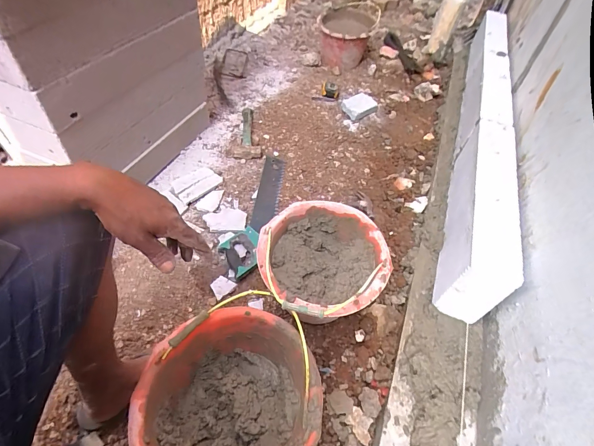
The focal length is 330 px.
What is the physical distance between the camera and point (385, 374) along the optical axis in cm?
72.9

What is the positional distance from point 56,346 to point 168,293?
18.17 inches

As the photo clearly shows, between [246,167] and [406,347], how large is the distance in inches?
31.40

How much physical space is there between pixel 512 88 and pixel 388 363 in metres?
1.140

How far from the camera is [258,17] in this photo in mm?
2165

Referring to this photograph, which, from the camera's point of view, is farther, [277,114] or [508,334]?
[277,114]

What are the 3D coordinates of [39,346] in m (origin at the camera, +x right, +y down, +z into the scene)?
(-0.289, 0.138, 0.358)

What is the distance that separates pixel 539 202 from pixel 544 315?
300 mm

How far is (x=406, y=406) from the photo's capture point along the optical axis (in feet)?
2.247

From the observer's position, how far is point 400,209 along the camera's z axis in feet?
3.635

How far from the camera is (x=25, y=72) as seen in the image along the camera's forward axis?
660 millimetres

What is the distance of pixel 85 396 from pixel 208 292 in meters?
0.338

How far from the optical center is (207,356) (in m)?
0.630

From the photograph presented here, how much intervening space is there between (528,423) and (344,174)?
34.63 inches

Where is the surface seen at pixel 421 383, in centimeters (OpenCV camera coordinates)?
(25.8, 33.1, 67.5)

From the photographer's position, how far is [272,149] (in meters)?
1.277

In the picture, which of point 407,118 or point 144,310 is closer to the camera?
point 144,310

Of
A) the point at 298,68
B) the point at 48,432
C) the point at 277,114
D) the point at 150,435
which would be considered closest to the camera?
the point at 150,435

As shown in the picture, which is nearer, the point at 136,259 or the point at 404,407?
the point at 404,407

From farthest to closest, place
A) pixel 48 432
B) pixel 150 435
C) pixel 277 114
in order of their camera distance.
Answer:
pixel 277 114
pixel 48 432
pixel 150 435

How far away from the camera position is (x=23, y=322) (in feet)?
1.124

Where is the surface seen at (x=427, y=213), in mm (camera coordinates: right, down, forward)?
(430, -30, 1093)

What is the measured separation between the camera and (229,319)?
0.598 m
